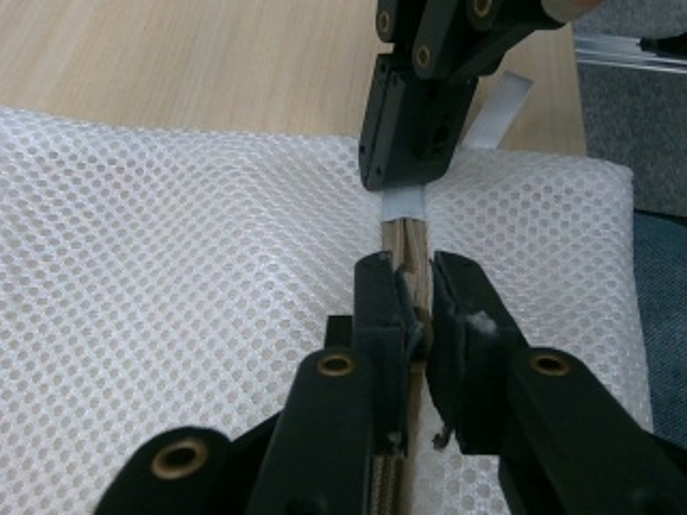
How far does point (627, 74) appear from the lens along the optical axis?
99.2 centimetres

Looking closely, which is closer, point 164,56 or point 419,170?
point 419,170

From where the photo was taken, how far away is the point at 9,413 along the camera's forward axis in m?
0.13

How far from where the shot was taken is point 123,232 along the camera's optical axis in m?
0.15

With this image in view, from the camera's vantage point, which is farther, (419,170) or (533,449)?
(419,170)

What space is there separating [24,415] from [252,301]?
6.4 centimetres

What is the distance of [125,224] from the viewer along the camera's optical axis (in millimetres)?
148

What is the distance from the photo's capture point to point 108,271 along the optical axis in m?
0.14

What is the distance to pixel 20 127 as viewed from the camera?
0.16 meters

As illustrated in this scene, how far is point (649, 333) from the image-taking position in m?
0.17

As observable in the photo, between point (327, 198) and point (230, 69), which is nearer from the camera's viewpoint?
point (327, 198)

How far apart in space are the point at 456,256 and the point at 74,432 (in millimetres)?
107

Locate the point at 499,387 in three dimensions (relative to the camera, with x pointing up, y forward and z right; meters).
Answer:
(-0.021, 0.072, 0.025)

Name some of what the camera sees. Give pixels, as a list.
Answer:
- mesh bag [136,267]

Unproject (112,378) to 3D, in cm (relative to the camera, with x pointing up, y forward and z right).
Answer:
(-3.3, 12.9, -6.2)

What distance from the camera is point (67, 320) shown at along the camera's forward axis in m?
0.14

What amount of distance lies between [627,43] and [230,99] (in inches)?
46.13

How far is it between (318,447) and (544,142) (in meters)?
0.14
